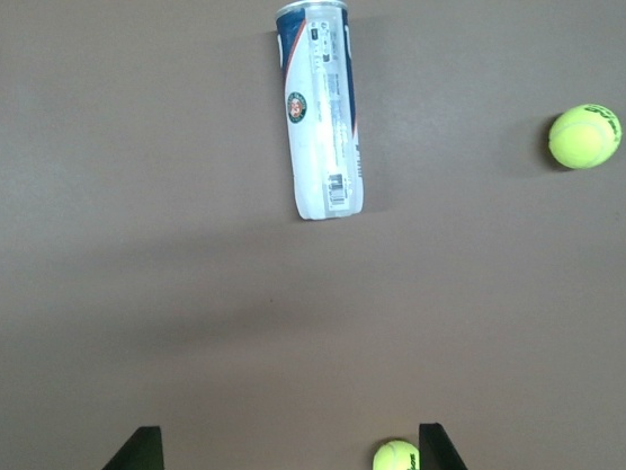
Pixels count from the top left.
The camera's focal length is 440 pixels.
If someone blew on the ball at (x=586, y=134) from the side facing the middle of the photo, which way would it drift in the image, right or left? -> Right.
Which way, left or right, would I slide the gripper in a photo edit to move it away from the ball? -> Left.
